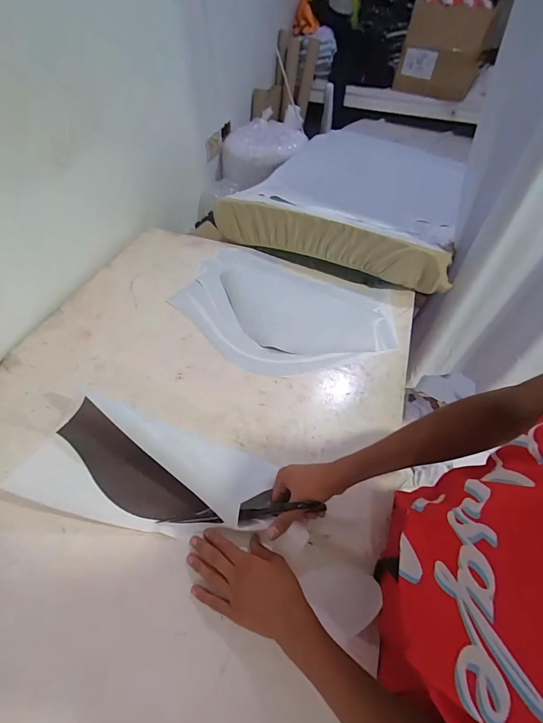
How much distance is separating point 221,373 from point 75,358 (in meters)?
0.30

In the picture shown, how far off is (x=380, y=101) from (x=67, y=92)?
138.6cm

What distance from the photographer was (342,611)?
0.44m

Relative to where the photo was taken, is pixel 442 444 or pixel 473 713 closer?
pixel 473 713

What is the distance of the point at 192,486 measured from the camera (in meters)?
0.50

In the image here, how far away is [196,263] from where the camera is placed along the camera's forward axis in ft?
3.02

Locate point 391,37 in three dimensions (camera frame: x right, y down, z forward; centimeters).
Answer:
(61.7, -167.3, 173.0)

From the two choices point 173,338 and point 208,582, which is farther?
point 173,338

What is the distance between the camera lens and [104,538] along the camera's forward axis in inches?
19.29

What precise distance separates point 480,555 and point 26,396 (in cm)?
73.6

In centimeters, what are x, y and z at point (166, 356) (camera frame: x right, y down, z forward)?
(-22.0, -1.1, 70.4)

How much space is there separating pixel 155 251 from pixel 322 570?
2.829 ft

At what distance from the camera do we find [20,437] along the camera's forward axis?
582mm

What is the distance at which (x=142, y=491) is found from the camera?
0.53 metres

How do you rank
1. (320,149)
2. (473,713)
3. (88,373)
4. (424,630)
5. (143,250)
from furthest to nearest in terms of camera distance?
(320,149), (143,250), (88,373), (424,630), (473,713)

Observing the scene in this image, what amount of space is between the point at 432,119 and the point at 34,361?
2.00 meters

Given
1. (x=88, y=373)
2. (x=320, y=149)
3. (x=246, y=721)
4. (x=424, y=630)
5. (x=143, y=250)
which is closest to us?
(x=424, y=630)

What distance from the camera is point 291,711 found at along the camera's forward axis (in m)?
0.39

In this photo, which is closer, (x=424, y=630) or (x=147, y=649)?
(x=424, y=630)

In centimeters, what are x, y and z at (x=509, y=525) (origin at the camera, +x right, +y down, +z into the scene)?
(18.6, 12.8, 26.2)

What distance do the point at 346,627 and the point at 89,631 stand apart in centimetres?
32.6

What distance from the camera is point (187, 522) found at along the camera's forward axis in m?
0.50

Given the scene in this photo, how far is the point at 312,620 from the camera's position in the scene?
0.38 m
